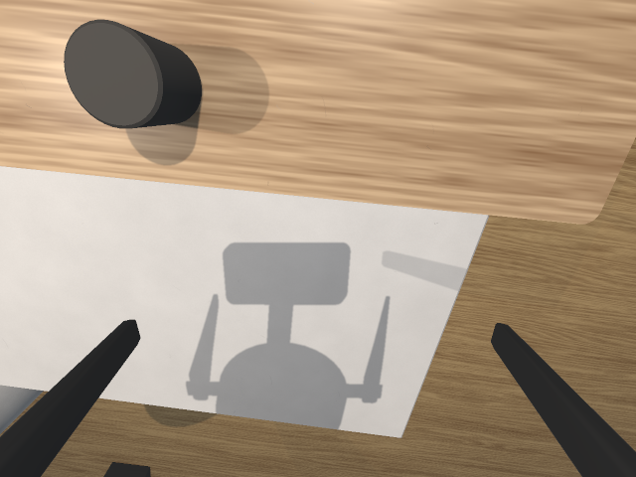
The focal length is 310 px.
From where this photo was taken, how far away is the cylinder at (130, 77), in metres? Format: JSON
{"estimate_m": 0.115}
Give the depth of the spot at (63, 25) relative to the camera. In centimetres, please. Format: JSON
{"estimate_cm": 14.6}
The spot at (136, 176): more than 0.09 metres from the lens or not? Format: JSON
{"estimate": true}
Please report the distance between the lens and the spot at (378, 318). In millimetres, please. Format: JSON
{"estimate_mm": 206}
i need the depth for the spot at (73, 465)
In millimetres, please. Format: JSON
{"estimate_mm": 1767}
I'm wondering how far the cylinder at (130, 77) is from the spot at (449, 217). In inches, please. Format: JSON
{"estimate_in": 6.5}
